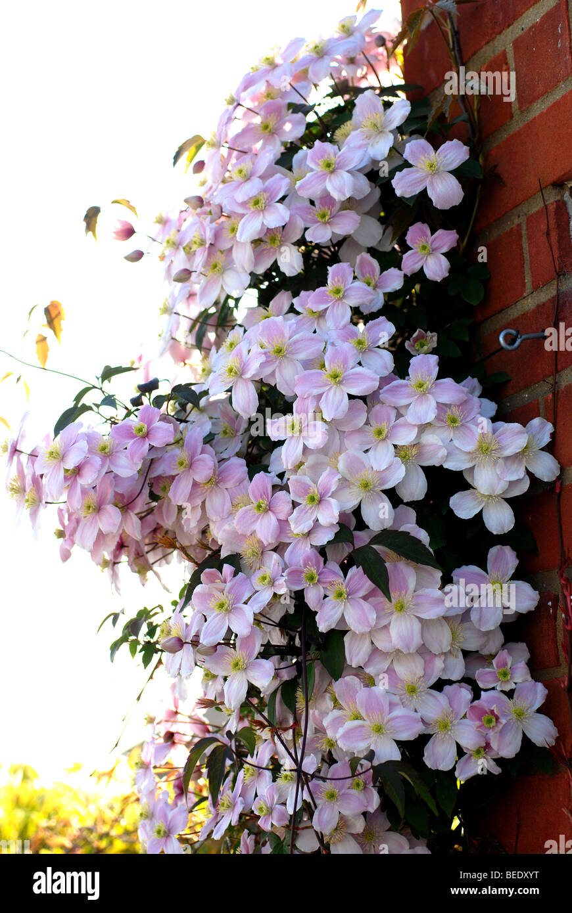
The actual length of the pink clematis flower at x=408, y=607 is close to 0.058 meters.
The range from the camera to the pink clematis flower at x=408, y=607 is 0.786 meters.
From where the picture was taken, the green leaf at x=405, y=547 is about 0.776 meters away.
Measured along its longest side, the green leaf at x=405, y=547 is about 0.048 meters.
